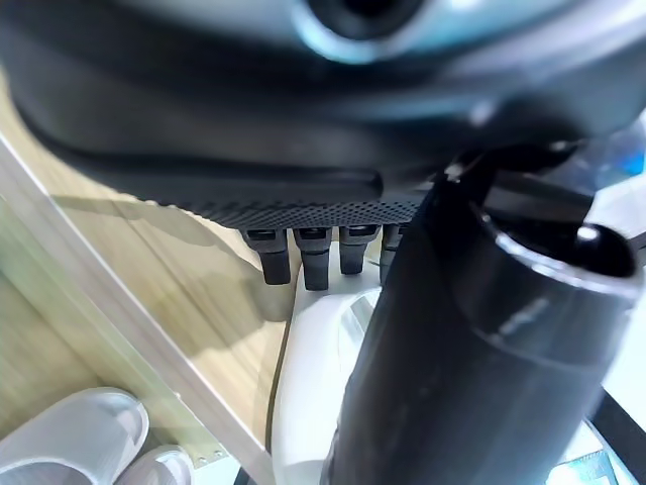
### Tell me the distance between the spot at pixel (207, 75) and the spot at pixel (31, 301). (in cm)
Approx. 41.5cm.

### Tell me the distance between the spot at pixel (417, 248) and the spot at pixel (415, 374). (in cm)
Approx. 2.5cm.

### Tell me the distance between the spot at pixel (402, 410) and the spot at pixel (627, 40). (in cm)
Approx. 7.0cm.

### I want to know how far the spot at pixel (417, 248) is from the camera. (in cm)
Approx. 6.1cm.

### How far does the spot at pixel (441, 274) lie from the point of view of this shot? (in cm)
Approx. 5.5cm.

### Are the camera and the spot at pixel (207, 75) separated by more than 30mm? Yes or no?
Yes.

